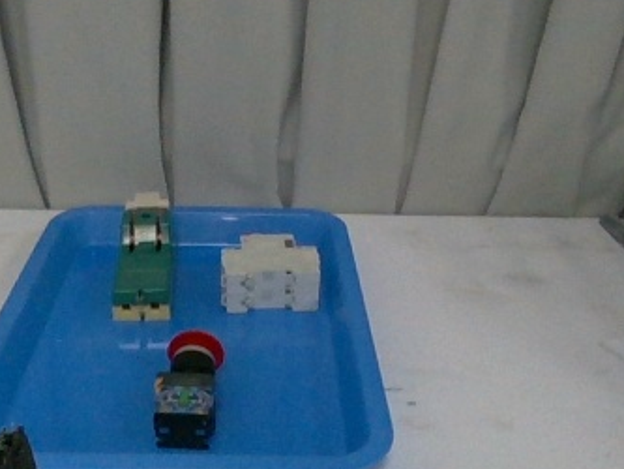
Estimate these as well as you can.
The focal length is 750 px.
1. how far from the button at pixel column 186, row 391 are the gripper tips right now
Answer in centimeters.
37.2
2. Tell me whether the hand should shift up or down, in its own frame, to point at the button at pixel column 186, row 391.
down
